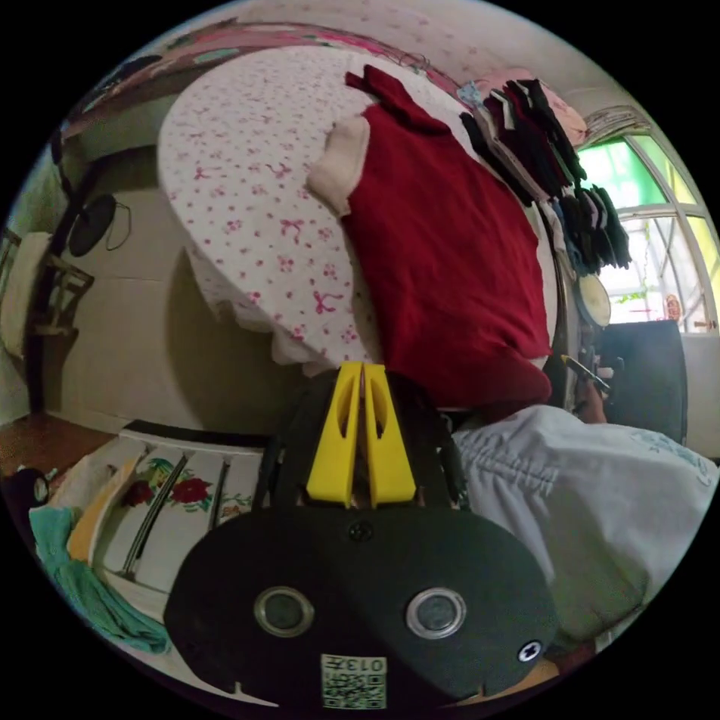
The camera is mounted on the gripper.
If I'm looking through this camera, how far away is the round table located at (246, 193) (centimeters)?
17.8 centimeters
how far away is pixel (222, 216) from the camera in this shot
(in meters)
0.169 meters
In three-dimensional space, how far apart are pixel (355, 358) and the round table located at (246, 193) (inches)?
9.1 inches
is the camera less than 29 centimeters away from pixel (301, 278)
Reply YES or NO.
YES
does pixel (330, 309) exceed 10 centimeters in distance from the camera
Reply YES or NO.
YES
